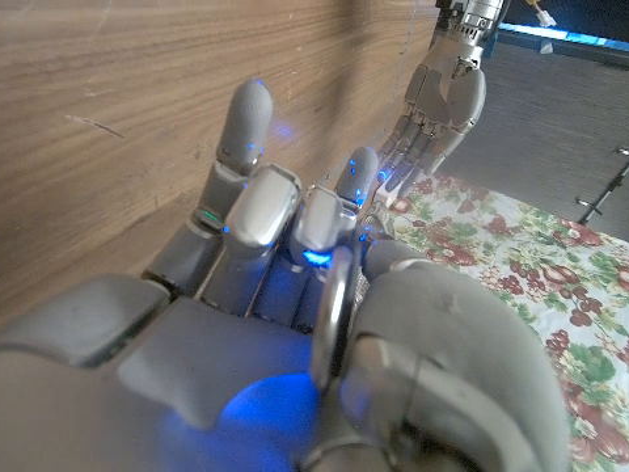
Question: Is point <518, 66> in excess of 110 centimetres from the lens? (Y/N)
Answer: Y

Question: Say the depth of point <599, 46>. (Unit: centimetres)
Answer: Point <599, 46> sits about 141.3 centimetres away.

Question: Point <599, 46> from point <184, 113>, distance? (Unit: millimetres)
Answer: The distance is about 1960 millimetres.

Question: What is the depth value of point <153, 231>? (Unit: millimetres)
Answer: Approximately 264 millimetres.

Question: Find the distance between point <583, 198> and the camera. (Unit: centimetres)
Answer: I'd say 165.5 centimetres.

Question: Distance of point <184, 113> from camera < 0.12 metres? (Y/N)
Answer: N

